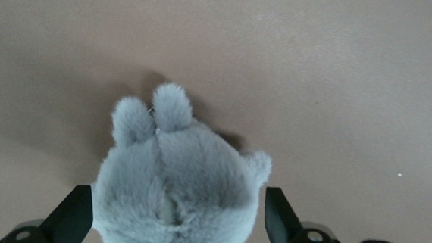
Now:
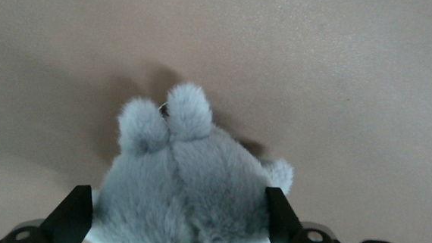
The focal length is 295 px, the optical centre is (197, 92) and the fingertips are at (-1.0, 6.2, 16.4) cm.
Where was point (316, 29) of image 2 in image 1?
[287, 41]
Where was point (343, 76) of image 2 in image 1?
[312, 82]
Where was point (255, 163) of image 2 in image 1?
[231, 152]
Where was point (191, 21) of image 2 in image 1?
[177, 34]
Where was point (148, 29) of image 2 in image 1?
[139, 40]
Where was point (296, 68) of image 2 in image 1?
[270, 75]
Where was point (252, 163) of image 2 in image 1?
[229, 151]
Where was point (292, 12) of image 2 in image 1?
[265, 26]
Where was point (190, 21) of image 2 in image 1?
[176, 34]
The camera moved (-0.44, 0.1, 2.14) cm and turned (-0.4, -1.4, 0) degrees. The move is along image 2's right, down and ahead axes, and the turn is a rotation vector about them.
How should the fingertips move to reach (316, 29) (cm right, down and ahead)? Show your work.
In image 1: (287, 41)
Lens distortion: small
Corrected for the turn = (287, 41) rotated by (0.4, 1.4, 0) degrees = (295, 38)
Parallax in x = 295 - 316 = -21 px
Pixels from centre = 295 - 197 = 98 px
Depth = (focal length × move right - pixels from centre × move ahead) / parallax = (295 × (-0.44) - 98 × 2.14) / (-21) = (-129.8 - 209.72) / (-21) = -339.52 / (-21) = 16.2 cm
Right of the camera = (x - centre x) × depth / focal length = (316 - 197) × 16.2 / 295 = 6.5 cm
Down from the camera = (y - centre y) × depth / focal length = (29 - 92) × 16.2 / 295 = -3.5 cm
From the fingertips = (right, down, depth) - fingertips = (6.5, -3.5, 16.2) - (-1.0, 6.2, 16.4) = (7.5, -9.7, -0.2) cm
Would closing now pinch that exact spot? no
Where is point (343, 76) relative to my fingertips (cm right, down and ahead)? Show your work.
In image 1: (312, 82)
Lens distortion: small
Corrected for the turn = (312, 82) rotated by (0.4, 1.4, 0) degrees = (320, 80)
Parallax in x = 320 - 343 = -23 px
Pixels from centre = 320 - 197 = 123 px
Depth = (focal length × move right - pixels from centre × move ahead) / parallax = (295 × (-0.44) - 123 × 2.14) / (-23) = (-129.8 - 263.22) / (-23) = -393.02 / (-23) = 17.1 cm
Right of the camera ≈ 8.6 cm
Down from the camera ≈ -1.0 cm
From the fingertips = (right, down, depth) - fingertips = (8.6, -1.0, 17.1) - (-1.0, 6.2, 16.4) = (9.6, -7.2, 0.7) cm
Would closing now pinch that exact spot? no
